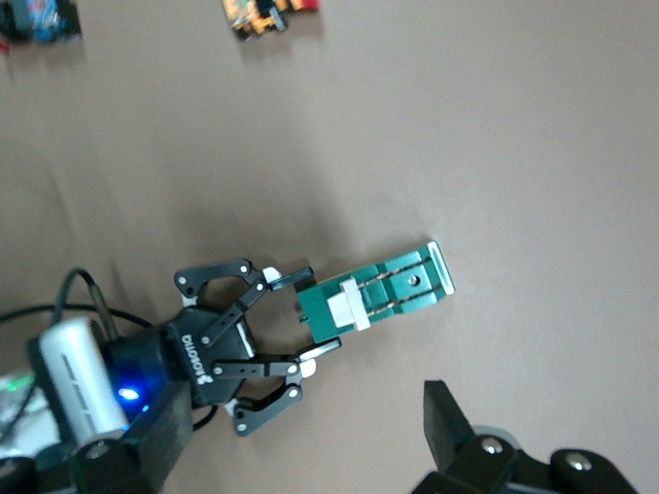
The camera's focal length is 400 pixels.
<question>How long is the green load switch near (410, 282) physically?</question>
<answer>12.1 centimeters.</answer>
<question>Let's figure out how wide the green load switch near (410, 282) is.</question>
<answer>4.3 centimeters.</answer>
